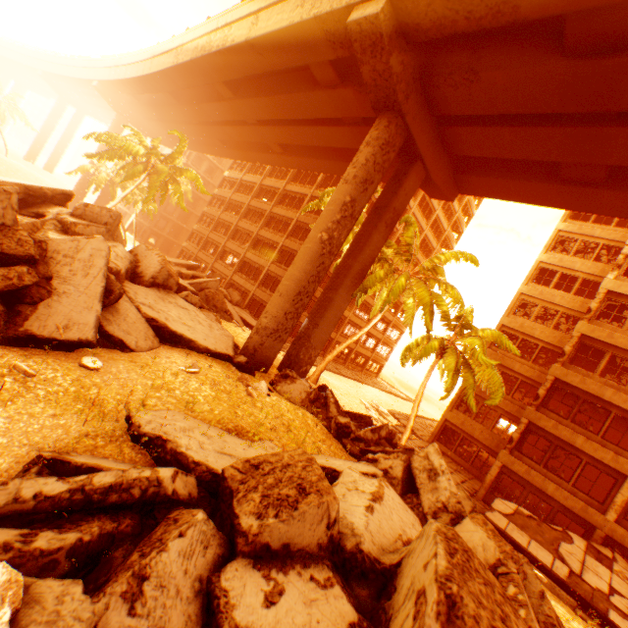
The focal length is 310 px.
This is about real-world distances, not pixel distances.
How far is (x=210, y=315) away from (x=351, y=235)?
11340 millimetres

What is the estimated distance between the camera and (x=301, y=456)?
4781mm

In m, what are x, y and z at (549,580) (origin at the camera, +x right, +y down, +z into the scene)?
(9.52, 10.74, 12.66)

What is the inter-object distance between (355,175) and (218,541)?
1425cm

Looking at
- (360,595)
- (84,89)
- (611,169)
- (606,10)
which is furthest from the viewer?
(84,89)

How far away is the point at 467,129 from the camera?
14.9m

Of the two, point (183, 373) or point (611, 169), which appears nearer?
point (183, 373)

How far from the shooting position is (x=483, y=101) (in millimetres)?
13086

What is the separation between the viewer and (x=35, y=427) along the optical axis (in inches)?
199

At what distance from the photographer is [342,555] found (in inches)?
161

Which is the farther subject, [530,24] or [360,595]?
[530,24]

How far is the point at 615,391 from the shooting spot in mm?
16906

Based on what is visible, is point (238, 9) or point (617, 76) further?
point (238, 9)

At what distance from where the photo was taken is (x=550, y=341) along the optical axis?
23.5 m

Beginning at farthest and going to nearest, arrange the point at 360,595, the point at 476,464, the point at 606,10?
the point at 476,464 → the point at 606,10 → the point at 360,595

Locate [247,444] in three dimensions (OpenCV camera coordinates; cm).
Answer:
(-149, 293, 707)

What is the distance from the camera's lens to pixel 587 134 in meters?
12.0

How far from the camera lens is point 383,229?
16.7 m

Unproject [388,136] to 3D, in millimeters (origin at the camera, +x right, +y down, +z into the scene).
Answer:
(3381, -8082, 14328)

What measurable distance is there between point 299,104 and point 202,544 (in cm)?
2350

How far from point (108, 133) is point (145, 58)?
13487mm

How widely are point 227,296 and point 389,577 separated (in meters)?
22.1

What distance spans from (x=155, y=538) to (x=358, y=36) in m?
16.6
